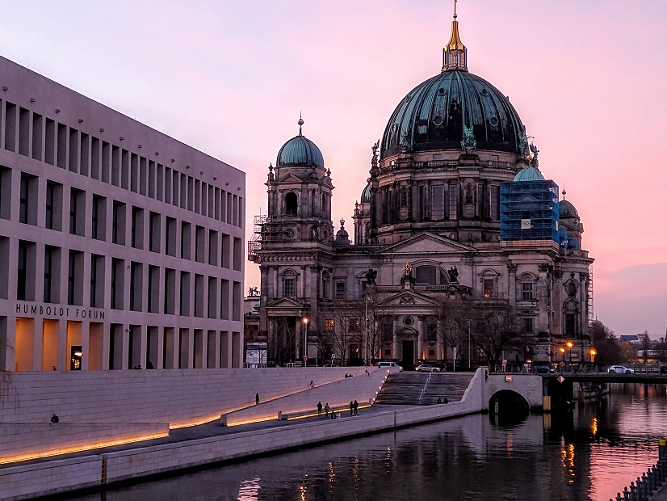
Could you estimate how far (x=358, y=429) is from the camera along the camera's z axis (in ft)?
253

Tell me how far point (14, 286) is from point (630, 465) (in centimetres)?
3614

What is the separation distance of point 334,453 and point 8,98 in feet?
90.7

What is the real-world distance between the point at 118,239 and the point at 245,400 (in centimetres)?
1468

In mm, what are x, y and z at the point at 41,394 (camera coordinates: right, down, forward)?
(-13695, 6762, 51614)

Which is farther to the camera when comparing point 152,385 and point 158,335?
point 158,335

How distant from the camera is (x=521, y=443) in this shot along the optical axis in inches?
3039

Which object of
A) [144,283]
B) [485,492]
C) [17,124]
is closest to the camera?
[485,492]

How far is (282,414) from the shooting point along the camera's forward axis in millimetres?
79676

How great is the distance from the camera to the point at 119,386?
59.1 m

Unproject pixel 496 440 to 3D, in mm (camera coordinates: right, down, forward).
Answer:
(11523, 13469, 78167)

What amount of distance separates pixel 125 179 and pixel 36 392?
24779 millimetres

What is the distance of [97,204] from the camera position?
7008 cm

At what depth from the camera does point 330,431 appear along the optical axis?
71829 mm

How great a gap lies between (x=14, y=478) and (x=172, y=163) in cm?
4004

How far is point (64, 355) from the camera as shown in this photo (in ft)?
210

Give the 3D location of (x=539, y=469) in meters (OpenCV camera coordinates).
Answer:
(11.47, 12.15, 61.39)

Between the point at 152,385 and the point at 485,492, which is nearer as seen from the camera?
the point at 485,492

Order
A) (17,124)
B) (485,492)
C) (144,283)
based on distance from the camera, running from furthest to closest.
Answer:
(144,283) > (17,124) > (485,492)

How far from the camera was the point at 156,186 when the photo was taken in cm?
7730

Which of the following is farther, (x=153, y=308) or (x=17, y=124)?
(x=153, y=308)

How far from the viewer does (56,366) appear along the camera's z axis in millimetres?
64095

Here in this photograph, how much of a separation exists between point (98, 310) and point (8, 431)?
20.9 metres
